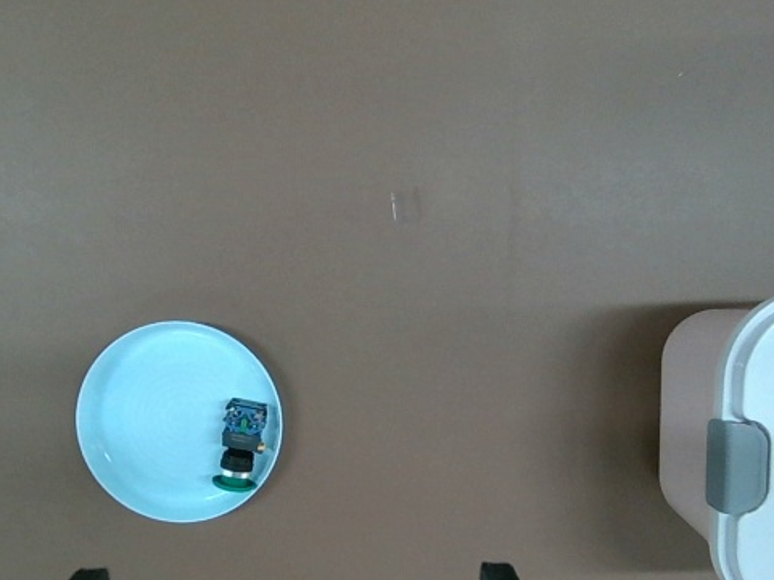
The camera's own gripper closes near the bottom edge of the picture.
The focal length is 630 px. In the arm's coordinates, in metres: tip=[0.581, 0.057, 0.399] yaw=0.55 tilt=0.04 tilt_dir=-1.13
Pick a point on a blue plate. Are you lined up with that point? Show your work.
Blue plate: pixel (156, 390)
Spot straight below the gripper: (329, 351)
Gap right in the picture: about -0.158 m
Gap up in the picture: about -0.032 m
Picture right, in the arm's axes = (cos(yaw), sin(yaw)) = (cos(0.55), sin(0.55)) = (0.853, 0.523)
Picture up, in the arm's axes = (-sin(yaw), cos(yaw)) = (-0.523, 0.853)
Move = gap right * picture right + gap up * picture up = -0.158 * (0.853, 0.523) + (-0.032) * (-0.523, 0.853) = (-0.118, -0.110) m
New position = tip + move = (0.581, 0.057) + (-0.118, -0.110) = (0.463, -0.053) m
Distance to move = sqrt((-0.118)^2 + (-0.110)^2) = 0.161 m
Lined up (within 0.02 m)? 0.161 >= 0.02, so no
